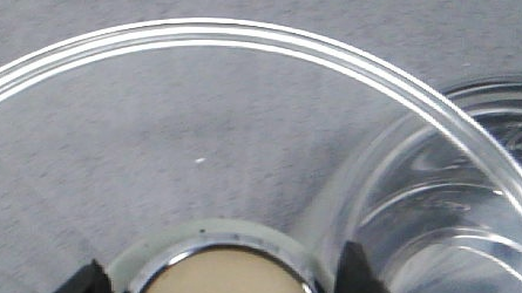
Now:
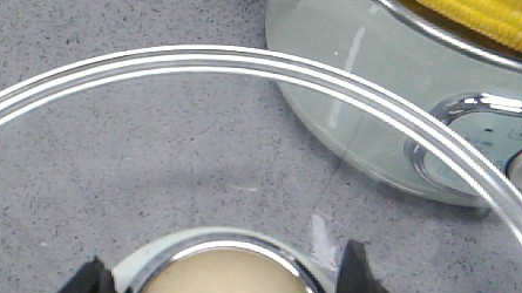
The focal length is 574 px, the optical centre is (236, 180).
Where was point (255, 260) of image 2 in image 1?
moved
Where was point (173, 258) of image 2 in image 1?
moved
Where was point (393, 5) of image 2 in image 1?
out of view
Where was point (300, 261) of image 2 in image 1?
moved
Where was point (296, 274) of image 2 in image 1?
moved
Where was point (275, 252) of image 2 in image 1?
moved
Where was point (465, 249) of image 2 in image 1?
out of view
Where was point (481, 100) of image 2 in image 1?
out of view
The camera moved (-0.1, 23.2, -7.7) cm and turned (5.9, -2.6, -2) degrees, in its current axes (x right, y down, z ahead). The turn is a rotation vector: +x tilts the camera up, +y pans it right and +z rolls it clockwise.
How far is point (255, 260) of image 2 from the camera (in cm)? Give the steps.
In image 1: it moved, so can't triangulate
Depth ≈ 11.5 cm
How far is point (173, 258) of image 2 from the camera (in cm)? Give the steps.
In image 1: it moved, so can't triangulate
Depth ≈ 11.5 cm
